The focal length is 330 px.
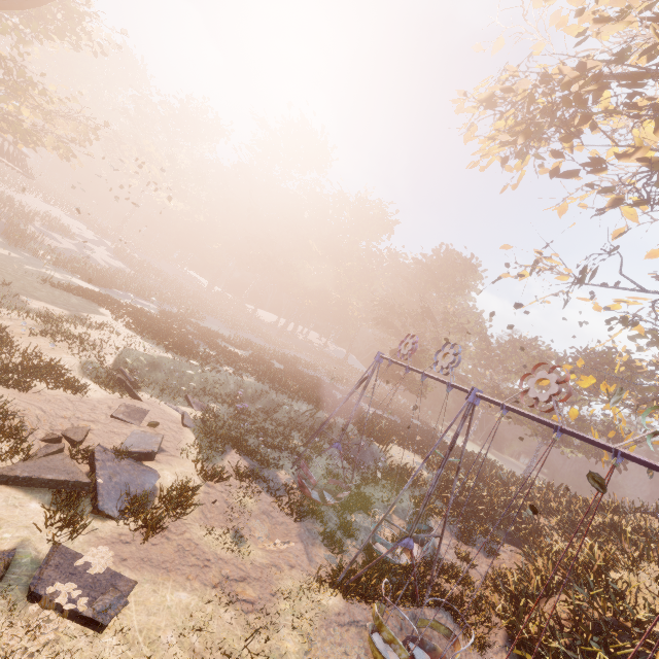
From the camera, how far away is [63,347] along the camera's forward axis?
1409 centimetres

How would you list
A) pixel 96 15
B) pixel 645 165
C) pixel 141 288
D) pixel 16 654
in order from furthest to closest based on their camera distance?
pixel 141 288
pixel 96 15
pixel 645 165
pixel 16 654

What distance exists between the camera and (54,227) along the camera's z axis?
37094 mm

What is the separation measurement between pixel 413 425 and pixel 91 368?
32.9 m

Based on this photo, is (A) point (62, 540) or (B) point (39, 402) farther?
(B) point (39, 402)

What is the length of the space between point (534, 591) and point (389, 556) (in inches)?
190

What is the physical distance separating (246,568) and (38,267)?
29.2 metres

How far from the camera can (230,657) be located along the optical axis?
553cm

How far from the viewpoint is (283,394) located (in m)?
22.7

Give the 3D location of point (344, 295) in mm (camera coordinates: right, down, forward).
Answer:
(3158, -7295, 69688)

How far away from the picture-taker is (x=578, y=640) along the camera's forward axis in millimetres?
9000

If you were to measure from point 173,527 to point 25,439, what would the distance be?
409cm

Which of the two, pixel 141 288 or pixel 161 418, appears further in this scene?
pixel 141 288

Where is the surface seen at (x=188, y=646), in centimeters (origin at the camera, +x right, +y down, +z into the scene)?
(-236, 531, 552)

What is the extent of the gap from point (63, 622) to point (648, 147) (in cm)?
2286

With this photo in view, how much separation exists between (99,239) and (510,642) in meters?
57.9

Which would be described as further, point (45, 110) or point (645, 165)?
point (45, 110)

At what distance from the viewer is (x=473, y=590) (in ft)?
36.6

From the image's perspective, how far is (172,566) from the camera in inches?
269

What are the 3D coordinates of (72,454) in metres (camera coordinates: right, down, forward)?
(-6.73, 3.28, 8.63)

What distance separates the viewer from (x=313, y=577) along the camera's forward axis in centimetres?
859

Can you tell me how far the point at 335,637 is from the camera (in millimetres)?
7039

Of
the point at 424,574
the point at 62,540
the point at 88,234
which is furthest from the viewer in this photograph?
the point at 88,234
